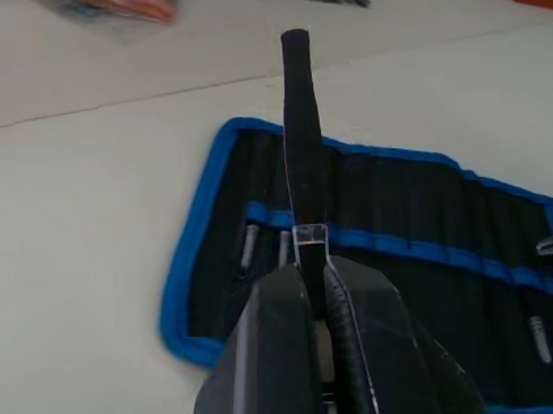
camera proximity point x=227, y=177 vs point x=400, y=305: Point x=400, y=305
viewer distance to point x=456, y=239: 277 mm
distant one of point x=274, y=319, point x=252, y=127: Point x=252, y=127
estimated 3D distance, point x=252, y=127 to point x=522, y=301: 177 mm
